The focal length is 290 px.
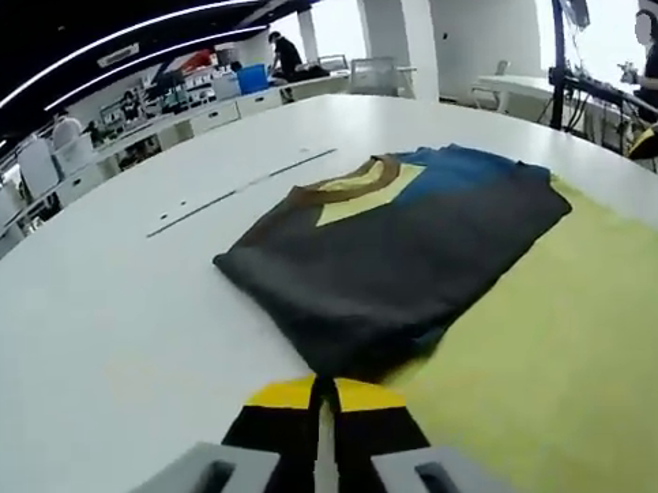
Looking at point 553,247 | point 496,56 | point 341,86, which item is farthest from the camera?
point 496,56

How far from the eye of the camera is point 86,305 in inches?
8.63

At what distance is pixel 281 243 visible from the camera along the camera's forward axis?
233 millimetres

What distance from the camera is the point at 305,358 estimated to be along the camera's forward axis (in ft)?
0.47

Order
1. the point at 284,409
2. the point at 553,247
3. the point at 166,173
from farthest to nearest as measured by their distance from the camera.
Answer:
the point at 166,173, the point at 553,247, the point at 284,409

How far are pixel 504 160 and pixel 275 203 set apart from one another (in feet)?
0.92

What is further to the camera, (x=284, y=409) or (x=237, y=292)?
(x=237, y=292)

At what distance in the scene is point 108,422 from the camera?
0.12m

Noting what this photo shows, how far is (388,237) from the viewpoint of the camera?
0.715 feet

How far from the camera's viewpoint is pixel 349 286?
0.605ft

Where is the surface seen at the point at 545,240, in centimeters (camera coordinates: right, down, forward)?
(18.0, -0.7, 19.0)

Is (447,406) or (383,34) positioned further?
(383,34)

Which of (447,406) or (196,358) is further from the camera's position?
(196,358)

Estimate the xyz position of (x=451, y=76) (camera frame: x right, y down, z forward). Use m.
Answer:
(2.037, -2.824, 3.859)

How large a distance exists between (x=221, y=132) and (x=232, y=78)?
6.702 ft

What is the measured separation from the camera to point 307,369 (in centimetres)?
14.6

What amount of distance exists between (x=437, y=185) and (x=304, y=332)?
0.662 feet

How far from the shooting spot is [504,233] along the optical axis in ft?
0.66

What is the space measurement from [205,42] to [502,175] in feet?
22.23

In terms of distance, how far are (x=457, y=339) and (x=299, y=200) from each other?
0.20 m

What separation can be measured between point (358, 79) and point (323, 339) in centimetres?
294.2

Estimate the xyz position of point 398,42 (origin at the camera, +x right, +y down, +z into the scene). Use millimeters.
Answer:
(1009, -2924, 3286)

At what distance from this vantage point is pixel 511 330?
13.8 centimetres
